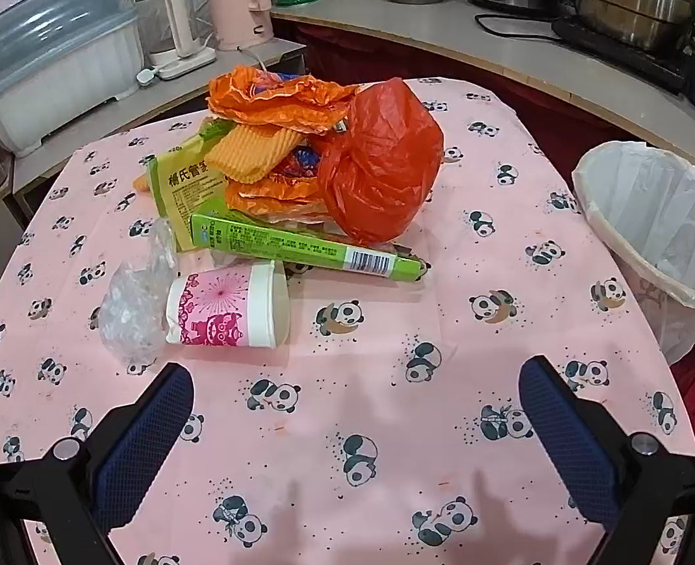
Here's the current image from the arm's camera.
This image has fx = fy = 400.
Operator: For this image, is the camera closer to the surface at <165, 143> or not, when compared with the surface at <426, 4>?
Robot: Yep
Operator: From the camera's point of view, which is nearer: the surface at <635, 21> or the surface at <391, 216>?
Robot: The surface at <391, 216>
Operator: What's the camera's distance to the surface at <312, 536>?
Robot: 202 mm
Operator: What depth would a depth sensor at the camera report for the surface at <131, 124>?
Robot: 634 mm
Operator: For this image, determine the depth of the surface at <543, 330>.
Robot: 273 mm
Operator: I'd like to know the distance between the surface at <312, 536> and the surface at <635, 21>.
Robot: 828 mm
